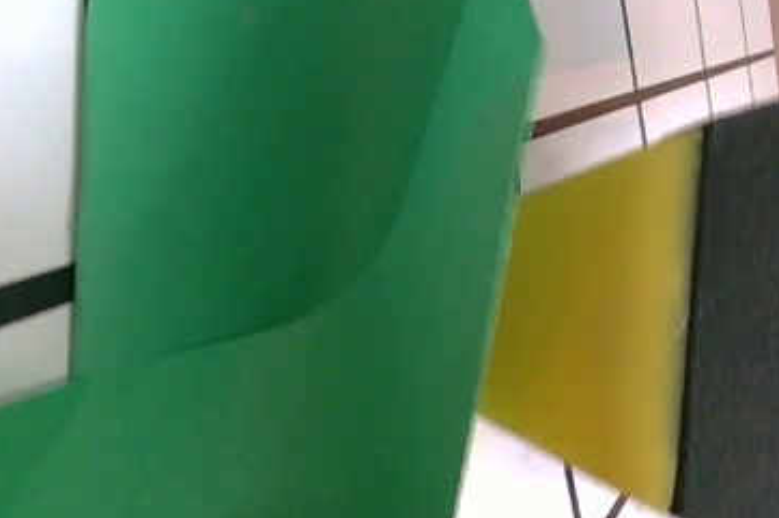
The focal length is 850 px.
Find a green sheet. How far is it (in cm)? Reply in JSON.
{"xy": [188, 469], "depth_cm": 9.6}
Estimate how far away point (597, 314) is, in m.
0.082
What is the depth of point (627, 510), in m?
0.229
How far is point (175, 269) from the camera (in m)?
0.100
